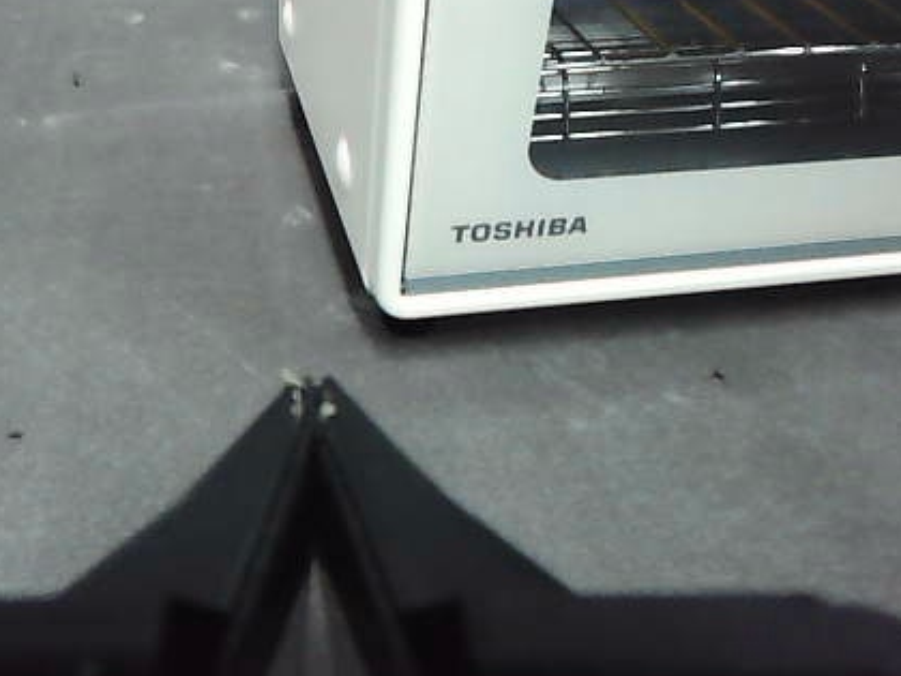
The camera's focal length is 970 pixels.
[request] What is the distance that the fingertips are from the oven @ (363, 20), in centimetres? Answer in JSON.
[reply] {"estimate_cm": 17.0}
